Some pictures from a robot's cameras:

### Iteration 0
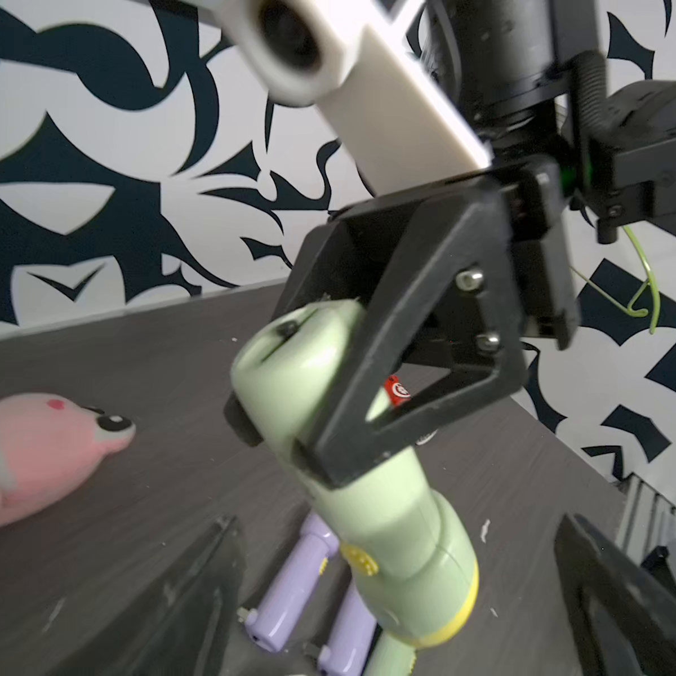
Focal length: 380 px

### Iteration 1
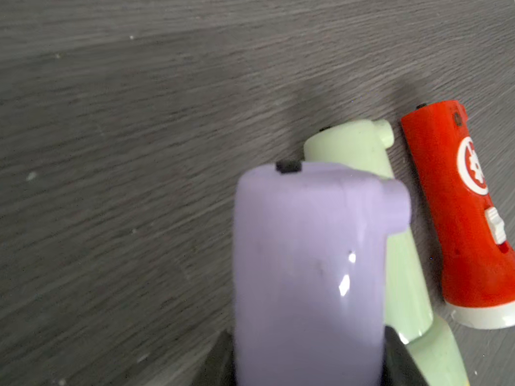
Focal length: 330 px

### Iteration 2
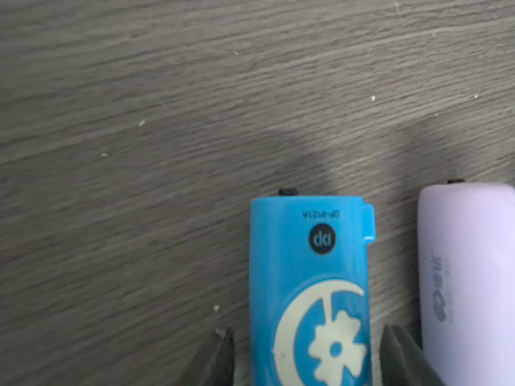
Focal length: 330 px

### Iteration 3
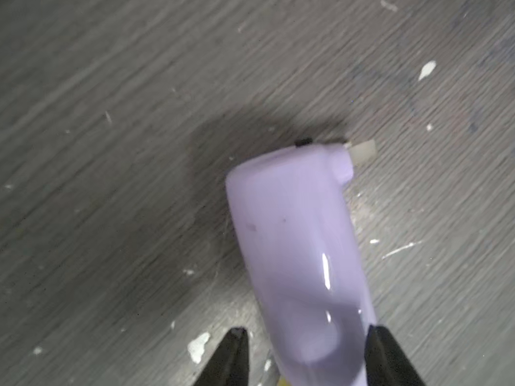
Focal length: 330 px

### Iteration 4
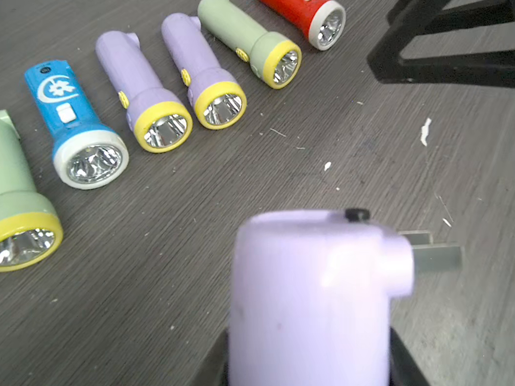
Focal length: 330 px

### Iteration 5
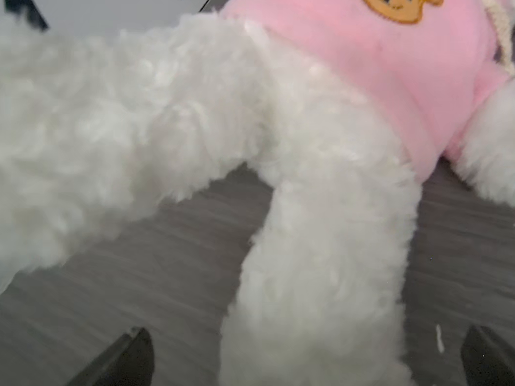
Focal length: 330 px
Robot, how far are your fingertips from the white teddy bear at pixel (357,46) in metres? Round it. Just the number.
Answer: 0.10
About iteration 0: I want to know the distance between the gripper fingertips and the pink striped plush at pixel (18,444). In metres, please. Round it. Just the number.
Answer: 0.38
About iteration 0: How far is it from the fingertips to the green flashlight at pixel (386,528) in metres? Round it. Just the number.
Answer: 0.02
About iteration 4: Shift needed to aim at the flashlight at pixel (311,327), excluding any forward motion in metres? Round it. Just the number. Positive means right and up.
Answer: +0.00, +0.03
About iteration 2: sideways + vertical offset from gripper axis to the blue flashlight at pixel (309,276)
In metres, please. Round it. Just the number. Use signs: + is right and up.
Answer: +0.00, +0.03
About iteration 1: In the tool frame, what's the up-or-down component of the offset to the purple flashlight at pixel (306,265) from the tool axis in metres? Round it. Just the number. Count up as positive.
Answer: +0.04
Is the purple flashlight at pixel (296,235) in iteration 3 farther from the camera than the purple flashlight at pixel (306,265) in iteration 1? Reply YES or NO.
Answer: YES
